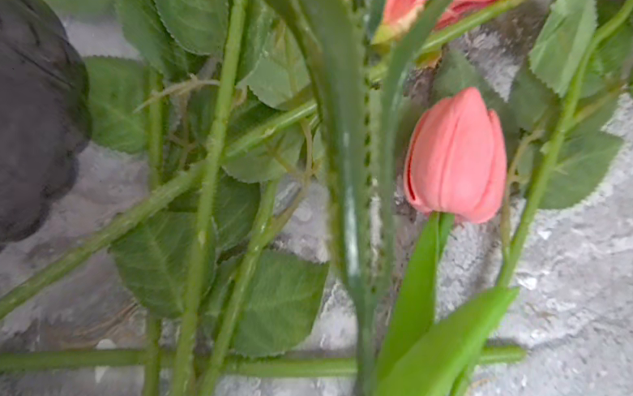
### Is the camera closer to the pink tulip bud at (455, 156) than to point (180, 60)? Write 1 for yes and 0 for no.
1

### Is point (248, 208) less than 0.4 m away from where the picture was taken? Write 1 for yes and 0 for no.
1

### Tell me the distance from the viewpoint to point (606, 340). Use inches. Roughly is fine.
In camera coordinates, point (606, 340) has a depth of 8 in.

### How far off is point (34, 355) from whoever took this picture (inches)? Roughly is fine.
From where the picture was taken, point (34, 355) is about 8 in away.

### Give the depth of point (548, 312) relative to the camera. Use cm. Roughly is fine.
The estimated depth of point (548, 312) from the camera is 21 cm.

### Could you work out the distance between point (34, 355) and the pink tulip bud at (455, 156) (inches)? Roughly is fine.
distance from point (34, 355) to the pink tulip bud at (455, 156) is roughly 6 in

